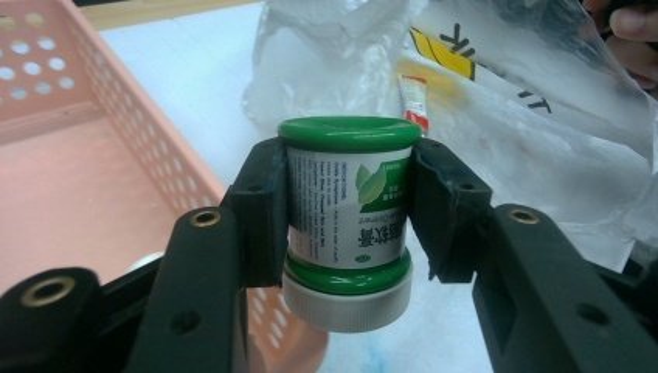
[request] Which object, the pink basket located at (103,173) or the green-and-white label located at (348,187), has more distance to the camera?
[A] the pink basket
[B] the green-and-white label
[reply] A
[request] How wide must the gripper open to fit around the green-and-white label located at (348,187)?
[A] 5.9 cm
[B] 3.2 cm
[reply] B
